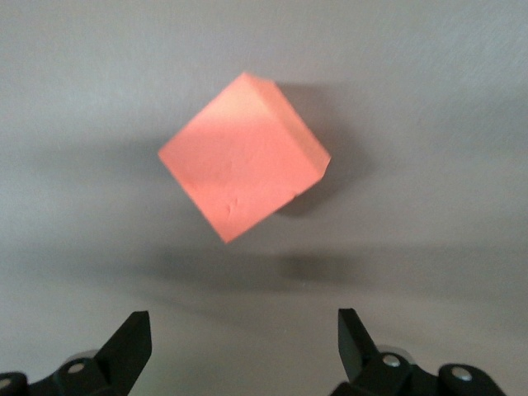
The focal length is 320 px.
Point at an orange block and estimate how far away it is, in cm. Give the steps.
Location: (246, 156)
Edges: (206, 107), (282, 205)
Span in the image = √((282 - 206)² + (205 - 107)²) = 124 px
Actual span ≈ 5.8 cm
Depth = focal length × actual span / span in the image = 320 × 5.8 / 124 = 15.0 cm
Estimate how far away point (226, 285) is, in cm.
25.0
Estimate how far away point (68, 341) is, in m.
0.32
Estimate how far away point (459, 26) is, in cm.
16.5
